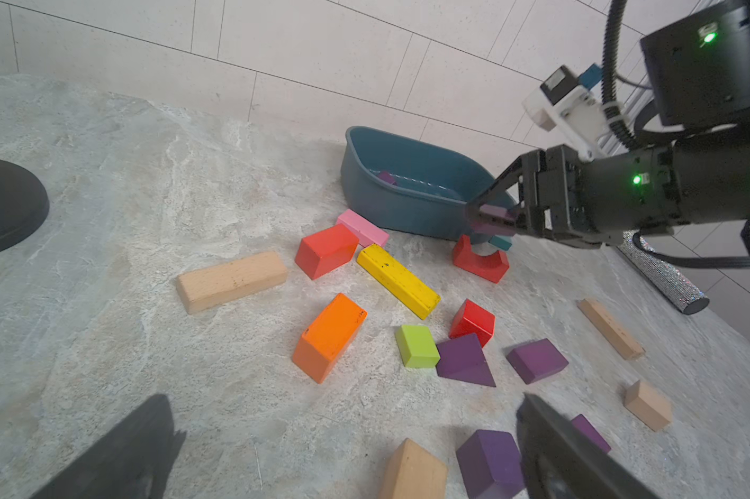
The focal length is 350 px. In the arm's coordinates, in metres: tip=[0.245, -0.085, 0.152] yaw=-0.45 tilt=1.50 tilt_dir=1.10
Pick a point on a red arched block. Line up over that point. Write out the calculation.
Red arched block: pixel (479, 258)
Spot straight below the gripper: below the picture
Error right in the picture ≈ 0.234 m
Error up in the picture ≈ 0.312 m
Picture right, in the arm's axes = (cos(yaw), sin(yaw)) = (cos(-0.45), sin(-0.45)) = (0.900, -0.435)
Picture up, in the arm's axes = (-sin(yaw), cos(yaw)) = (0.435, 0.900)
Move = error right · picture right + error up · picture up = 0.234 · (0.900, -0.435) + 0.312 · (0.435, 0.900) = (0.346, 0.179) m
Goal = tip + move = (0.245, -0.085) + (0.346, 0.179) = (0.591, 0.094) m
Distance to move = √(0.346² + 0.179²) = 0.390 m
Lined up before the move (within 0.02 m)? 0.390 ≥ 0.02, so no
